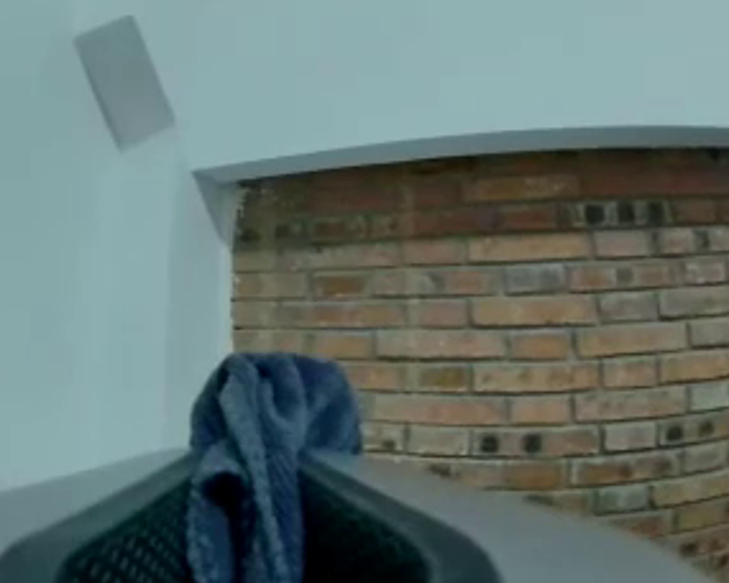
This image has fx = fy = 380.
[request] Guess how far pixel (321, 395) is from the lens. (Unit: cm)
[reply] 12.0 cm
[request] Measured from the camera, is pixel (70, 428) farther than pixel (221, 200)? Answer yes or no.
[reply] No
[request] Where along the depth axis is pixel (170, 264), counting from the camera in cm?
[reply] 60.6 cm
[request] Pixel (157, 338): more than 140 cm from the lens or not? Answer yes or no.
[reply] No
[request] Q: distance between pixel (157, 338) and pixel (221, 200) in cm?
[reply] 34.7 cm
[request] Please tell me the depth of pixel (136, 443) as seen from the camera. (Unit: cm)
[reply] 58.1 cm
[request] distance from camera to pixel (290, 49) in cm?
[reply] 66.0 cm
